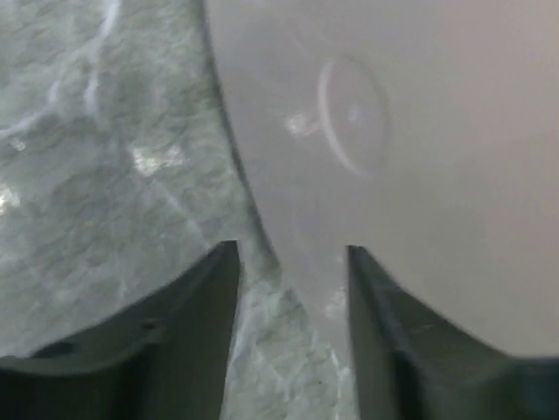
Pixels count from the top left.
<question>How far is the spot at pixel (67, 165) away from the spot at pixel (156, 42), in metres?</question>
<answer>I'd say 0.073m.</answer>
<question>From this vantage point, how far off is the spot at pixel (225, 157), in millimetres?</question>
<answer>Approximately 276mm.</answer>
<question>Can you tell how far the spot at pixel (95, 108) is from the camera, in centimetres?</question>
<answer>It's 24.9cm away.</answer>
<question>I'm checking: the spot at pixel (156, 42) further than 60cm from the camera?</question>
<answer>No</answer>
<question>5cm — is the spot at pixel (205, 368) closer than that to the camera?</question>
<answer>No</answer>
